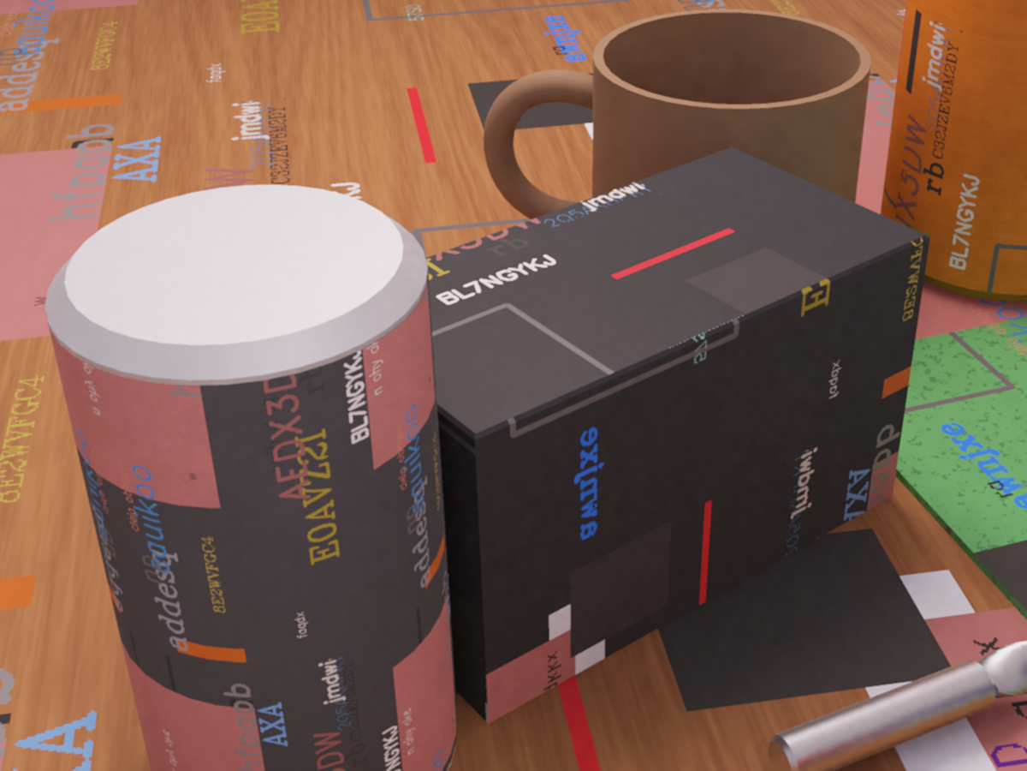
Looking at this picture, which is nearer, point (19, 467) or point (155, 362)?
point (155, 362)

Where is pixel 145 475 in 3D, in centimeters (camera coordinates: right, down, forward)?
(-6.1, 1.5, 24.3)

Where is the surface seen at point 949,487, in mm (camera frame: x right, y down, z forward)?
(116, 27, 391)

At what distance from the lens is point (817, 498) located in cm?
36.9

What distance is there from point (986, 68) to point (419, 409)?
0.250 metres

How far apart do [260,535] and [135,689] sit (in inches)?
2.42

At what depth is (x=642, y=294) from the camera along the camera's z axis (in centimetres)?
32.8

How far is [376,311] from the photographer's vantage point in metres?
0.242

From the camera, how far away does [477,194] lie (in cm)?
55.3

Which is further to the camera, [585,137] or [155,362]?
[585,137]

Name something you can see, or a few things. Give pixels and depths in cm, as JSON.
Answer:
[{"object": "box", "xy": [657, 406], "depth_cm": 31.4}]

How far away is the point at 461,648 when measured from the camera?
1.062 feet

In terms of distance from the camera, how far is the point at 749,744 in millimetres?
320

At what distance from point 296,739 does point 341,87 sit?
42.1 cm

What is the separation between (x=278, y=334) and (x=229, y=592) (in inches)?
1.96

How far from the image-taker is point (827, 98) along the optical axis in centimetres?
41.8

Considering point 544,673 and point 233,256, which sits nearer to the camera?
point 233,256

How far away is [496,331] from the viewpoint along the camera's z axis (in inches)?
12.45
